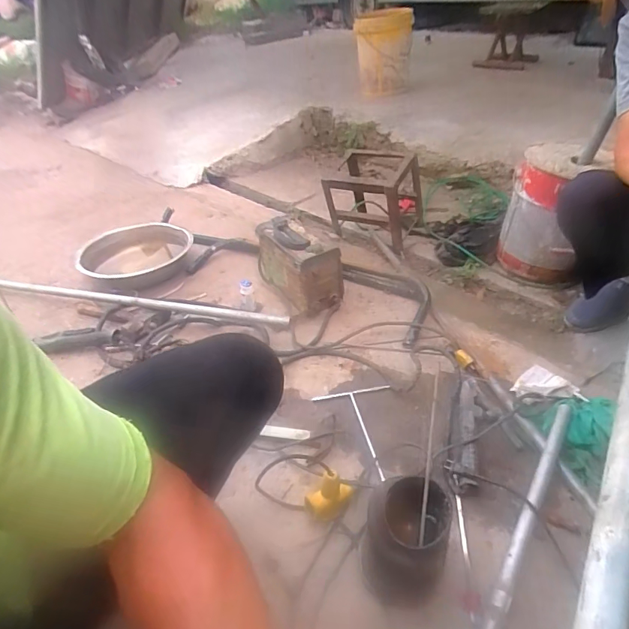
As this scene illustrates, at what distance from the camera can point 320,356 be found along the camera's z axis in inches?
44.37

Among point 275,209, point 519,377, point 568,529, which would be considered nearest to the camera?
point 568,529

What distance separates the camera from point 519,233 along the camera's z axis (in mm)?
1357

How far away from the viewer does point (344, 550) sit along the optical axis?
743 millimetres

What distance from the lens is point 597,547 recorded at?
36.1 centimetres

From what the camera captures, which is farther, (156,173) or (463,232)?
(156,173)

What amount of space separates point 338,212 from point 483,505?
3.941ft

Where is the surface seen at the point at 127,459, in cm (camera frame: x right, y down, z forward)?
(-13.5, 10.5, 30.8)

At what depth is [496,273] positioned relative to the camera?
139.7 cm

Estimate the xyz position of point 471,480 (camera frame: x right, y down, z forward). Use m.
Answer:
(0.294, 0.310, 0.801)

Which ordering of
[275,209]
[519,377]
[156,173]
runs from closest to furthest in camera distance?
1. [519,377]
2. [275,209]
3. [156,173]

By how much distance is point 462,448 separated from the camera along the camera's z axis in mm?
853

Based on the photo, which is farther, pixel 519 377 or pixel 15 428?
pixel 519 377

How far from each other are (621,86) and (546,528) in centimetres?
87.9

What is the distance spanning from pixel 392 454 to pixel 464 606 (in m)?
0.284

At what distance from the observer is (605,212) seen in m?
1.067

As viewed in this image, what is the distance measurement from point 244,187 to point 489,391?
1688 mm

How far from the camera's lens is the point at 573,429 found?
875mm

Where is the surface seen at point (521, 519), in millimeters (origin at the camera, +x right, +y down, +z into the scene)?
(348, 346, 721)

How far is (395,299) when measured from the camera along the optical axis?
1.310 metres

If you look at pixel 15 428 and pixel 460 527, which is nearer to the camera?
pixel 15 428

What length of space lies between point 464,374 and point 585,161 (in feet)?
2.484

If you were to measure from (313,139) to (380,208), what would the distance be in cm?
114.8
